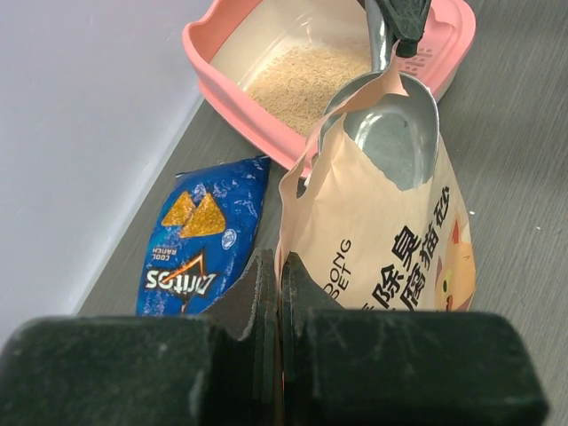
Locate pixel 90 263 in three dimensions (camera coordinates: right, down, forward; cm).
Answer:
(-35.9, 8.9, 64.0)

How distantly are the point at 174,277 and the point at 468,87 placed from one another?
473 millimetres

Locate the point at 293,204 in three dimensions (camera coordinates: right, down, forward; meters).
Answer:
(0.004, -0.004, 0.148)

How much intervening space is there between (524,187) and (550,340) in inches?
6.11

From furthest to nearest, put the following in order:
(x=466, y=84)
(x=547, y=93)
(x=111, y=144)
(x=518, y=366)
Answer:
(x=111, y=144), (x=466, y=84), (x=547, y=93), (x=518, y=366)

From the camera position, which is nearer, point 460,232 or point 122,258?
point 460,232

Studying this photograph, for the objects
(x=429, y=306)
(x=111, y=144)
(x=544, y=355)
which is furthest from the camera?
(x=111, y=144)

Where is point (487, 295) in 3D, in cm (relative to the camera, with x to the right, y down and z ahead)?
(20.6, 8.2, 35.1)

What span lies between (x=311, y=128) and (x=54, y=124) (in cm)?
38.7

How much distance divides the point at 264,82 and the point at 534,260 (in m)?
0.473

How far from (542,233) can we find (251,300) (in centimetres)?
37.5

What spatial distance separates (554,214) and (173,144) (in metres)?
0.595

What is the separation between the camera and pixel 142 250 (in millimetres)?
598

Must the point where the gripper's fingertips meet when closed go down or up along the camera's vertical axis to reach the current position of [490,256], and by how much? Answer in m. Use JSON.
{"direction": "down", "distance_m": 0.025}

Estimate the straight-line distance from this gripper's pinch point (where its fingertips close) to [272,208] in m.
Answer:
0.360

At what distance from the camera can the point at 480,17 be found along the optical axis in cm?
46.9

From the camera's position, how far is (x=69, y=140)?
0.545m

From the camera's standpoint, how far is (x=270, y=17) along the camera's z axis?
1.915ft

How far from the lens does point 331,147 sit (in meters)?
0.179

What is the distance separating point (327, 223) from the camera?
0.166 metres

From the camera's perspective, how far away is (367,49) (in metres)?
0.530

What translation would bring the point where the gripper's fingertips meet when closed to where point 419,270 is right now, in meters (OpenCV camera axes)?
(0.085, 0.015, 0.060)

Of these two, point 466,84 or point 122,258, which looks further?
point 122,258

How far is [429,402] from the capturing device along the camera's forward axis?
0.029m

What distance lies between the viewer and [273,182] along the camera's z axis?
1.715 feet

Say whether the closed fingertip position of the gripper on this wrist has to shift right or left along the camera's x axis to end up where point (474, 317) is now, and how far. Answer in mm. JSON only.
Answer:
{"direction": "right", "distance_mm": 22}

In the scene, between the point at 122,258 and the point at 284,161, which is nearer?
the point at 284,161
